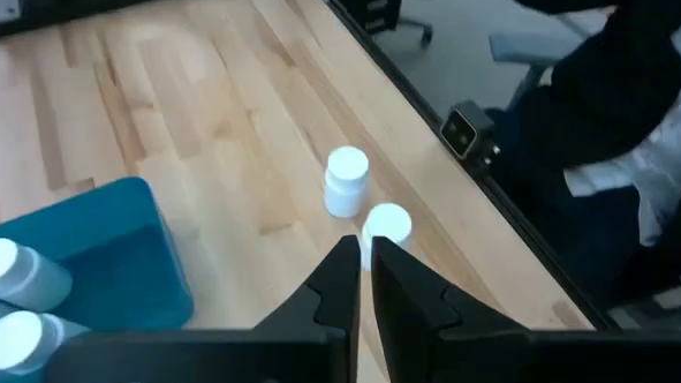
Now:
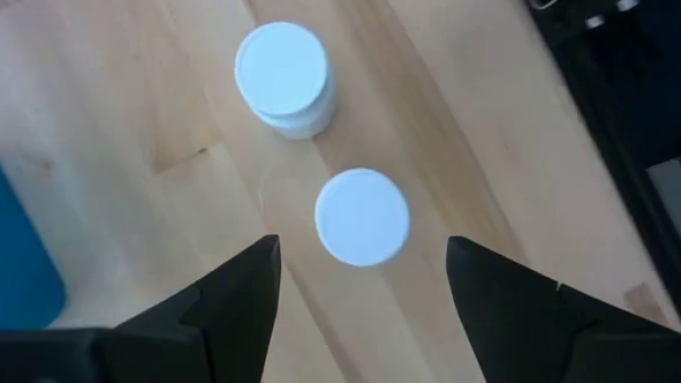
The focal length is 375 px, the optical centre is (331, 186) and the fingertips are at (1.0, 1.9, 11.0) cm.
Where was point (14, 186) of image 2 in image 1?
[174, 243]
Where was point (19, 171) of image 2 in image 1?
[178, 234]
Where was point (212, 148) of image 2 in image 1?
[294, 223]
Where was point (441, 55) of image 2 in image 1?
[420, 183]
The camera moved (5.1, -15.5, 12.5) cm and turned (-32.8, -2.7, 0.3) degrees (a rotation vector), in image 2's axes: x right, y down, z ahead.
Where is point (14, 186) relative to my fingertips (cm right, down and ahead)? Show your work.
In image 1: (174, 243)
Lens distortion: small
Without the rotation = (174, 243) rotated by (32.8, 2.7, -0.3) degrees = (183, 20)
Shift in x = 183 - 14 = 169 px
Pixels from centre = 183 - 331 = -148 px
Depth = (focal length * move right - pixels from centre * move ahead) / shift = (375 * 5.1 - (-148) * 12.5) / 169 = (1912.5 - (-1850)) / 169 = 3762.5 / 169 = 22.3 cm
Right of the camera ~ -19.2 cm
Down from the camera ~ 0.0 cm
From the fingertips = (right, down, depth) - fingertips = (-19.2, 0.0, 22.3) - (1.0, 1.9, 11.0) = (-20.2, -1.9, 11.3) cm
Would closing now pinch that exact spot? no
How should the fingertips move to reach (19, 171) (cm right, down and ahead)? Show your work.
In image 1: (178, 234)
Lens distortion: small
Without the rotation = (178, 234) rotated by (32.8, 2.7, -0.3) degrees = (185, 9)
Shift in x = 185 - 19 = 166 px
Pixels from centre = 185 - 331 = -146 px
Depth = (focal length * move right - pixels from centre * move ahead) / shift = (375 * 5.1 - (-146) * 12.5) / 166 = (1912.5 - (-1825)) / 166 = 3737.5 / 166 = 22.5 cm
Right of the camera ~ -19.1 cm
Down from the camera ~ -1.0 cm
From the fingertips = (right, down, depth) - fingertips = (-19.1, -1.0, 22.5) - (1.0, 1.9, 11.0) = (-20.1, -2.9, 11.5) cm
Would closing now pinch that exact spot? no
